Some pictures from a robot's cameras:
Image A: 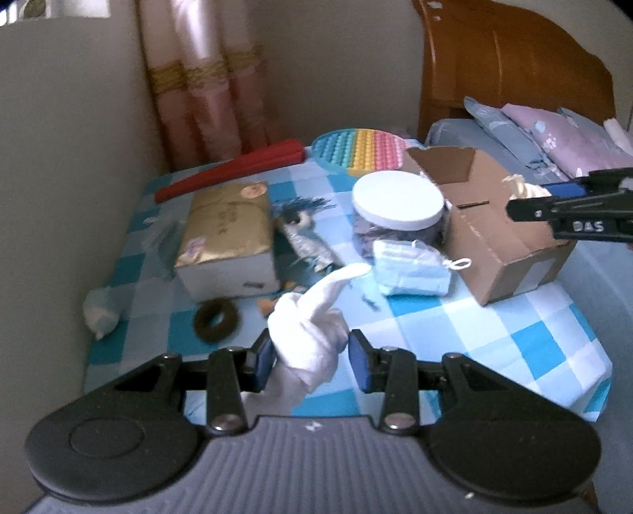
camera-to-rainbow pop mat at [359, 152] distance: 49.0 centimetres
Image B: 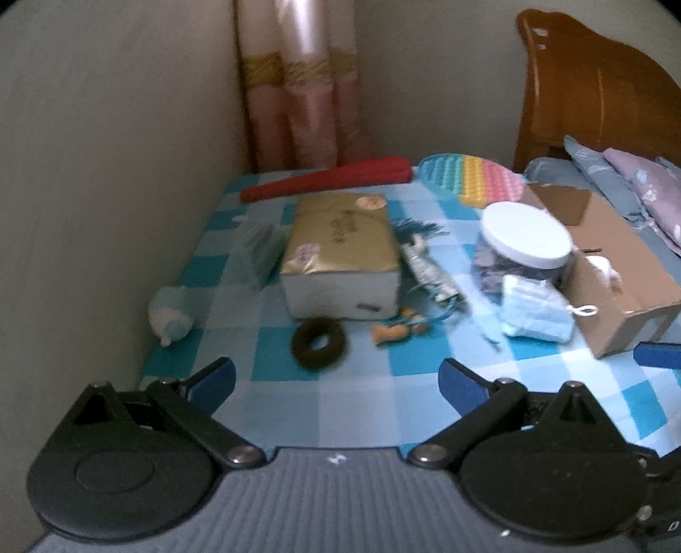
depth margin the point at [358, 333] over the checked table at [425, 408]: 5.6 centimetres
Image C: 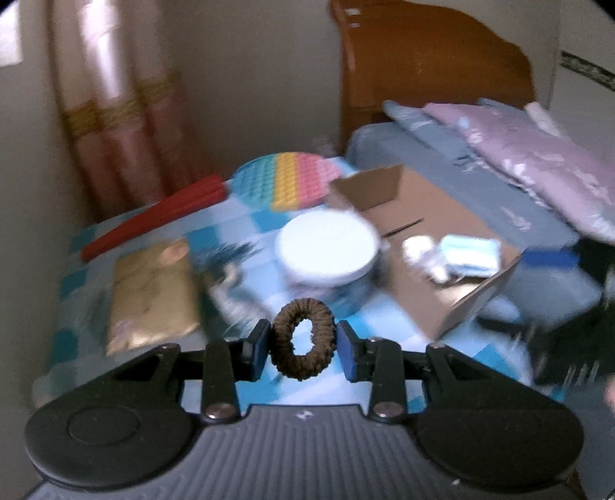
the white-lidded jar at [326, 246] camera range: 26.7 centimetres
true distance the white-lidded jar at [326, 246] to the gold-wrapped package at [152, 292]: 17.0 centimetres
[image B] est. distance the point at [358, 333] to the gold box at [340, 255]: 6.8 centimetres
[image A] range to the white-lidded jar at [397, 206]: 27.4 centimetres
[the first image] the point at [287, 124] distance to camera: 111.9 centimetres
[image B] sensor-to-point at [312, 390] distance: 22.8 centimetres
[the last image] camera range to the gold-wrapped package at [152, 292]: 23.8 centimetres
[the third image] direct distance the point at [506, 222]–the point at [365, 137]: 61.9 centimetres
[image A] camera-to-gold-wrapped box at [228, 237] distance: 26.7 centimetres
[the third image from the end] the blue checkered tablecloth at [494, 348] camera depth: 22.9 centimetres
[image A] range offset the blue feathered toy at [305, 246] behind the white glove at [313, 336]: 17.6 centimetres
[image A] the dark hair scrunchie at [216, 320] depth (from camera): 27.3 centimetres
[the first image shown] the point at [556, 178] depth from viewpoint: 66.8 centimetres
